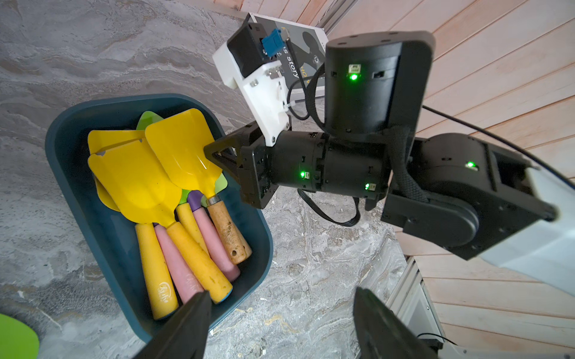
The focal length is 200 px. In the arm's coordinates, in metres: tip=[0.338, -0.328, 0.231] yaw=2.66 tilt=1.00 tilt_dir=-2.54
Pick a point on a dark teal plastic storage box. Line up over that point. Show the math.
Dark teal plastic storage box: pixel (108, 231)
Where the gripper would land: (192, 280)
Error right in the picture ≈ -0.088 m
Error up in the picture ≈ 0.049 m
Picture right, in the arm's axes = (cos(yaw), sin(yaw)) = (cos(2.66), sin(2.66)) = (-0.886, 0.463)
Picture up, in the arm's axes = (-sin(yaw), cos(yaw)) = (-0.463, -0.886)
Move = error right × picture right + error up × picture up = -0.088 × (-0.886, 0.463) + 0.049 × (-0.463, -0.886) = (0.055, -0.084) m
New position = tip + move = (0.338, -0.328) + (0.055, -0.084) = (0.393, -0.412) m
Length of the move = √(0.055² + (-0.084)²) = 0.100 m
Lined up before moving (within 0.02 m)? 0.100 ≥ 0.02, so no
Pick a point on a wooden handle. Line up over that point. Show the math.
Wooden handle: pixel (224, 225)
Where the gripper would land: (192, 280)
Error right in the picture ≈ 0.029 m
Error up in the picture ≈ 0.060 m
Picture right, in the arm's axes = (cos(yaw), sin(yaw)) = (cos(2.66), sin(2.66)) = (-0.886, 0.463)
Picture up, in the arm's axes = (-sin(yaw), cos(yaw)) = (-0.463, -0.886)
Move = error right × picture right + error up × picture up = 0.029 × (-0.886, 0.463) + 0.060 × (-0.463, -0.886) = (-0.053, -0.040) m
New position = tip + move = (0.338, -0.328) + (-0.053, -0.040) = (0.285, -0.368) m
Length of the move = √((-0.053)² + (-0.040)²) = 0.066 m
Lined up before moving (within 0.02 m)? 0.066 ≥ 0.02, so no
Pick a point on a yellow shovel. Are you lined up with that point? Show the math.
Yellow shovel: pixel (178, 136)
Where the gripper would land: (192, 280)
Error right in the picture ≈ -0.043 m
Error up in the picture ≈ 0.145 m
Picture right, in the arm's axes = (cos(yaw), sin(yaw)) = (cos(2.66), sin(2.66)) = (-0.886, 0.463)
Picture up, in the arm's axes = (-sin(yaw), cos(yaw)) = (-0.463, -0.886)
Move = error right × picture right + error up × picture up = -0.043 × (-0.886, 0.463) + 0.145 × (-0.463, -0.886) = (-0.029, -0.148) m
New position = tip + move = (0.338, -0.328) + (-0.029, -0.148) = (0.309, -0.476) m
Length of the move = √((-0.029)² + (-0.148)²) = 0.151 m
Lined up (within 0.02 m)? 0.151 ≥ 0.02, so no
